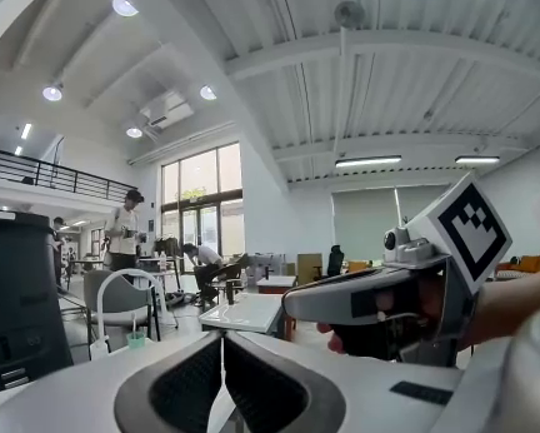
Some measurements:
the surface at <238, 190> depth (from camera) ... 5480 mm
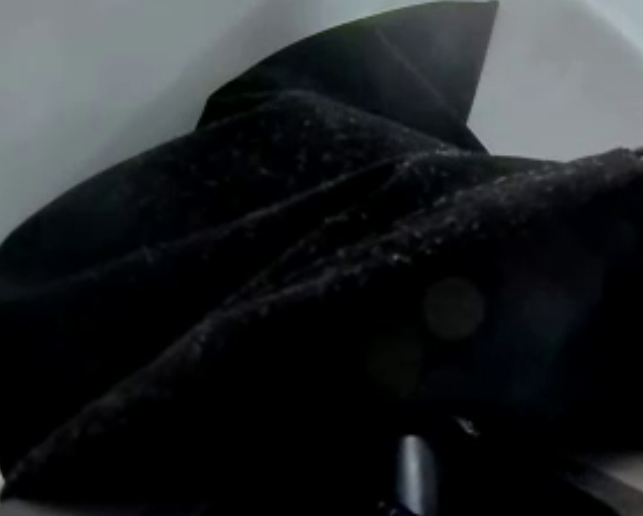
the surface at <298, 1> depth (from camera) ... 138 mm
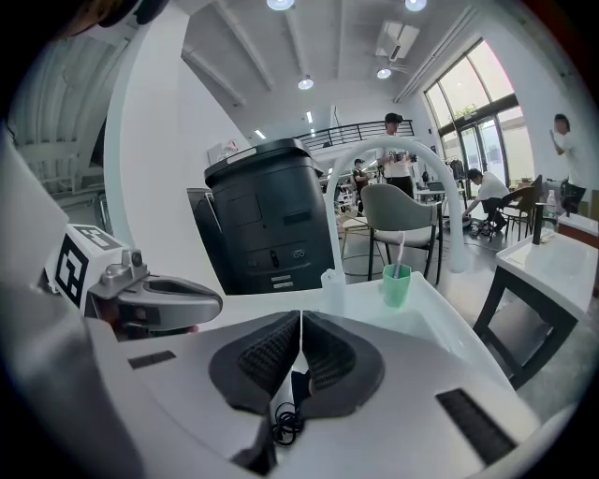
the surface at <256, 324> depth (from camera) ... 80 mm
